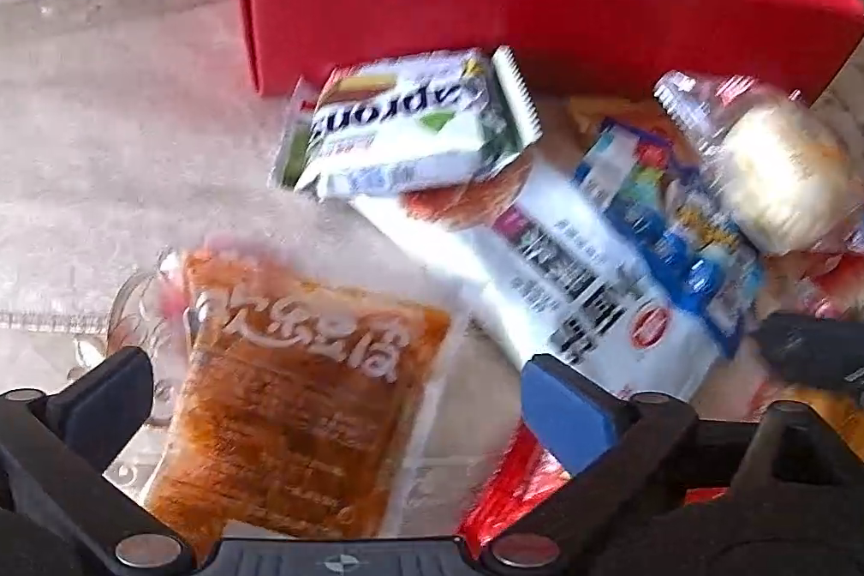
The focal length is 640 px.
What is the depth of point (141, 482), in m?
0.176
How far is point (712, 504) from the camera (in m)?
0.062
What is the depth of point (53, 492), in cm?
6.8
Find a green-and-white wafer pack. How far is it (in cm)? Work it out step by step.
Position in the image: (449, 117)
Endpoints: (282, 143), (533, 104)
Size in pixels = sqrt((533 - 282)^2 + (143 - 104)^2) = 254 px
Real size: about 8.8 cm
Depth = focal length * real size / size in pixels = 640 * 8.8 / 254 = 22.2 cm
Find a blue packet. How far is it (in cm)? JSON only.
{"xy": [658, 202], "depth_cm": 20.7}
